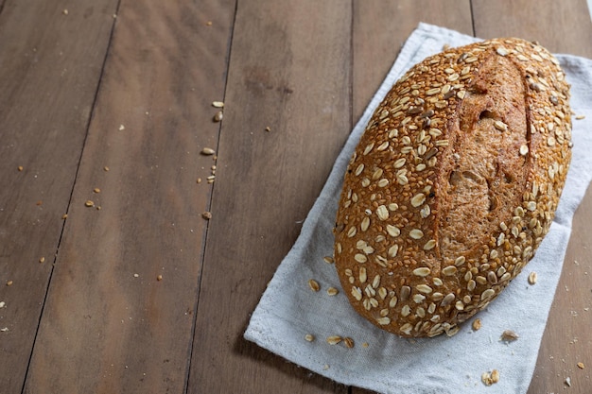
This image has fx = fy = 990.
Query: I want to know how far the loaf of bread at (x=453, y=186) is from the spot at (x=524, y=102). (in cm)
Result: 8.6 cm
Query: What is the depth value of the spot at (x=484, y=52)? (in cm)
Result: 72.3 cm
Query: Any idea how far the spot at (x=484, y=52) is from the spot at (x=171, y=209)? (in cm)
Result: 26.7 cm
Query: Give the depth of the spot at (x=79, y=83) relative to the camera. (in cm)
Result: 83.5 cm
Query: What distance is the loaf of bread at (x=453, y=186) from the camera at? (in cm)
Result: 67.0 cm
